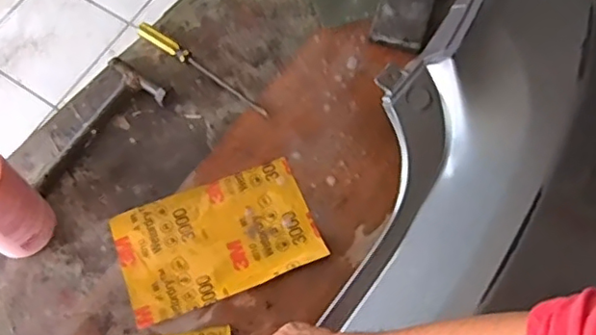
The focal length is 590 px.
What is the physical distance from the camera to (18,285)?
0.68 metres

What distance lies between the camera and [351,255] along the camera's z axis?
699 mm

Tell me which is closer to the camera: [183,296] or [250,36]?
[183,296]

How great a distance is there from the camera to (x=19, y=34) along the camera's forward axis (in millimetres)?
1475

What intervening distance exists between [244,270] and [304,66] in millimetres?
287

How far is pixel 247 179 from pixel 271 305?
0.500ft

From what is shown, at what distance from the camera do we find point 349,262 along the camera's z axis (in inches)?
27.46

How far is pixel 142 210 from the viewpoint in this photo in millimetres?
703

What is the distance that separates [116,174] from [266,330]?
0.27 metres

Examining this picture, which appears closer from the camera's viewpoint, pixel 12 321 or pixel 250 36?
pixel 12 321

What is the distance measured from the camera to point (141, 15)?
59.45 inches

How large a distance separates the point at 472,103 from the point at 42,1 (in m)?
1.26

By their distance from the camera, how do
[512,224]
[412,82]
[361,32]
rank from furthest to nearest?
[361,32]
[412,82]
[512,224]

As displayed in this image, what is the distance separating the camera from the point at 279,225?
2.330 ft

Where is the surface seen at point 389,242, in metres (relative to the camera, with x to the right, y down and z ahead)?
(0.098, 0.080, 0.661)

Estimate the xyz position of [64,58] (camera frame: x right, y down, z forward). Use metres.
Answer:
(-0.598, -0.279, 1.447)

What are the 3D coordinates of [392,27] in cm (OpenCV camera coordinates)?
(12.4, -18.6, 79.1)

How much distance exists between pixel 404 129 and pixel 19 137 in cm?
95.0

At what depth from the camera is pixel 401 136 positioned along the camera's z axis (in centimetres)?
69.0

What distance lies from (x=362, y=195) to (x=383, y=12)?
0.26 meters

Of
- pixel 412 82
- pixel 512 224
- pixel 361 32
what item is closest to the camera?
pixel 512 224

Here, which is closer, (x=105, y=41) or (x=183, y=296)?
(x=183, y=296)

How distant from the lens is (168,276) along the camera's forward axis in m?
0.68
